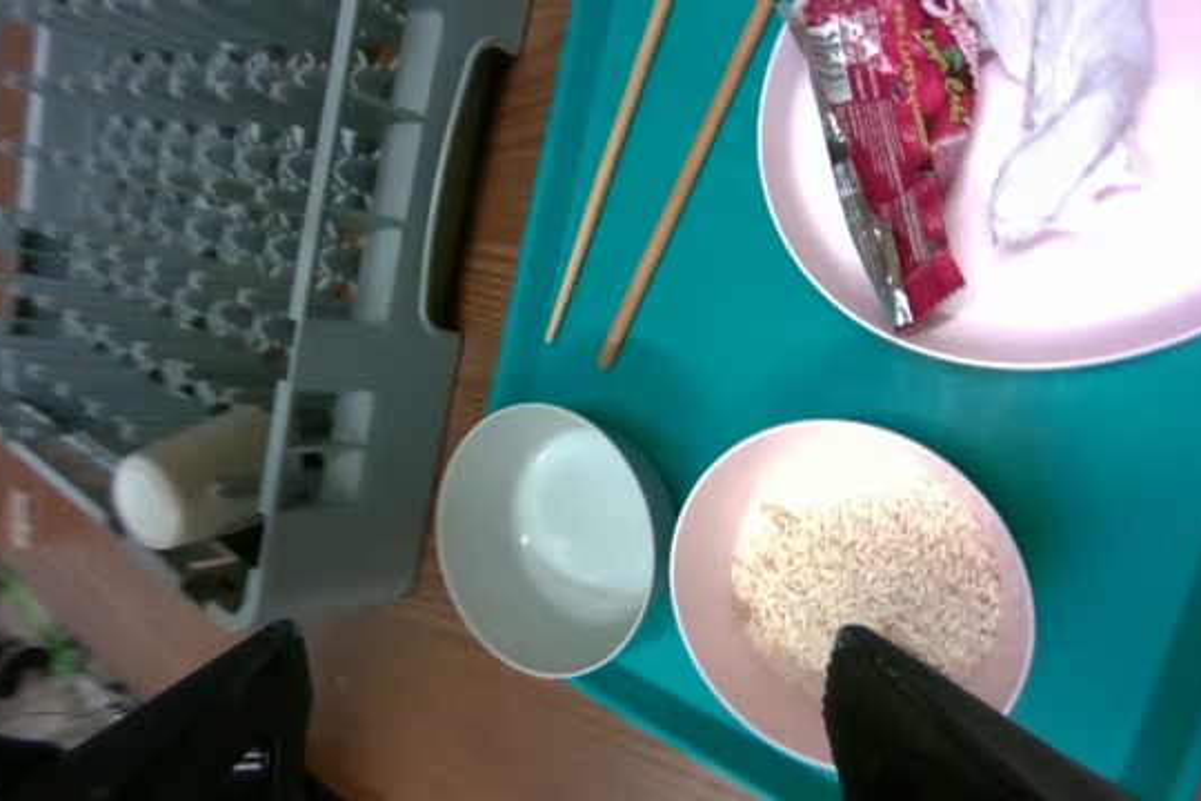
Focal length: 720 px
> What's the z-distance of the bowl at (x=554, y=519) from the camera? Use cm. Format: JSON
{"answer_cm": 36.5}
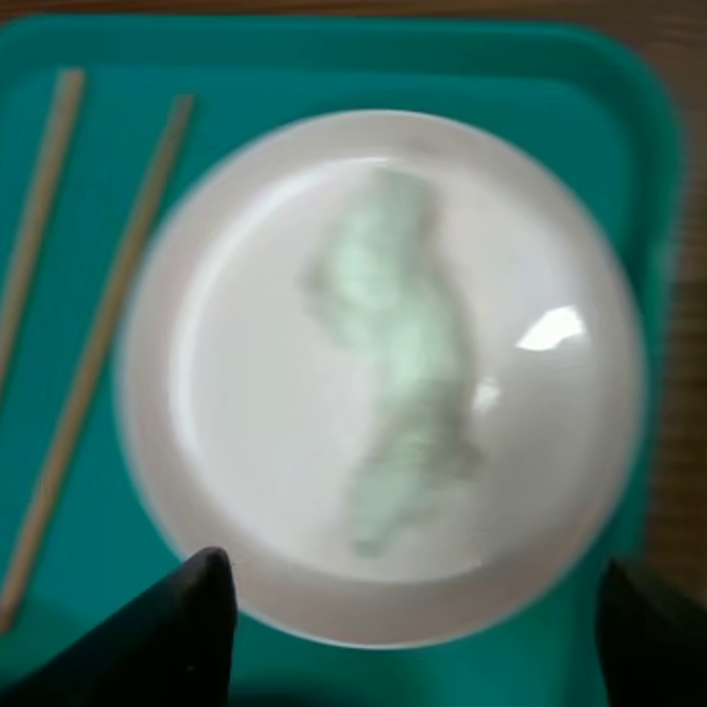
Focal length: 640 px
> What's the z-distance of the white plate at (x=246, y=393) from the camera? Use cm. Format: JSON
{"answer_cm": 24.5}
